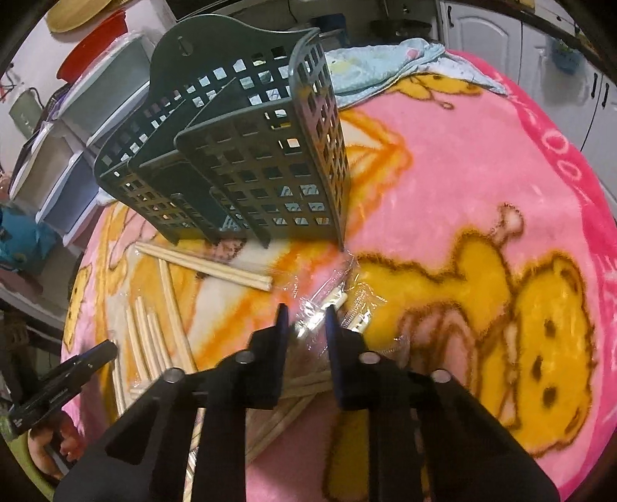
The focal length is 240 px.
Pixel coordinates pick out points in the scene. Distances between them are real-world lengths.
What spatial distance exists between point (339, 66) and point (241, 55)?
0.726 ft

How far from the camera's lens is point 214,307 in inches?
6.48

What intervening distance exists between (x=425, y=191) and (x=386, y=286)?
81mm

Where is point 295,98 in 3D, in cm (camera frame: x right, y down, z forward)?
(-0.4, -5.3, 6.9)

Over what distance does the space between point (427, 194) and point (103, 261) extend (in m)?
0.412

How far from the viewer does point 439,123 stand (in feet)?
0.614

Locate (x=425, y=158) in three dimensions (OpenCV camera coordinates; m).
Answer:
(0.101, -0.080, 0.171)

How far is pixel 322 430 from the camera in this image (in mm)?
107

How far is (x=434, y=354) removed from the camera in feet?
0.361

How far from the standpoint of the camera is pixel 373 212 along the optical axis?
6.40 inches

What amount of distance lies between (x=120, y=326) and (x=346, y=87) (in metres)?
0.384

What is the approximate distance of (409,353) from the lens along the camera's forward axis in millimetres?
115

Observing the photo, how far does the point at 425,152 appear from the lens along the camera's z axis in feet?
0.572

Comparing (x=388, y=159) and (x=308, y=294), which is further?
(x=388, y=159)

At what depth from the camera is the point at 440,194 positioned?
15.2 cm

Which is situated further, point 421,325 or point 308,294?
point 308,294

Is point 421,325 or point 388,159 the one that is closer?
point 421,325

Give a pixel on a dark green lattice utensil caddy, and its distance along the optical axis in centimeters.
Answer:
[246, 162], 10.2 centimeters
